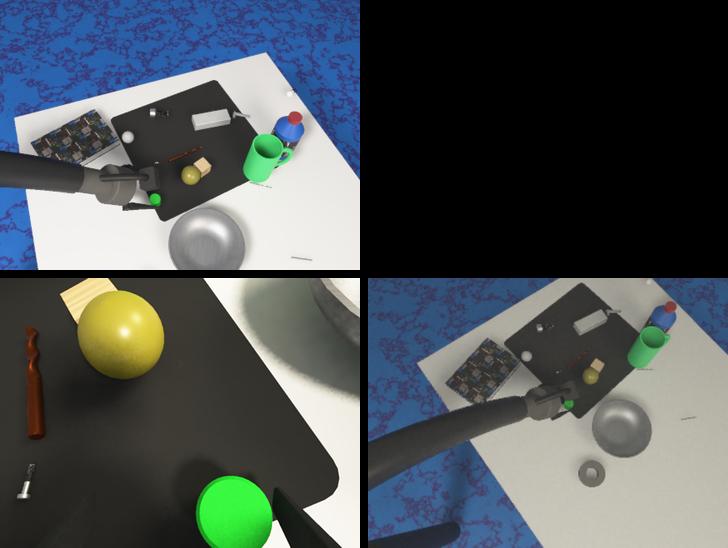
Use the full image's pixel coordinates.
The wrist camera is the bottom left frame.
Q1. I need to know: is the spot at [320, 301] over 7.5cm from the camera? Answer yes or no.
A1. yes

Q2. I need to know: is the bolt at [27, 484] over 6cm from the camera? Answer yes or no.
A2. yes

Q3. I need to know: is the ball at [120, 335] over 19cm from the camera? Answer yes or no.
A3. no

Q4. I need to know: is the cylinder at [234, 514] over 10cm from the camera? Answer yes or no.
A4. no

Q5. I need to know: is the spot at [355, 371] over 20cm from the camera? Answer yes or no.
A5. no

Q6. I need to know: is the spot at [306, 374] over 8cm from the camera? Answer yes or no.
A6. yes

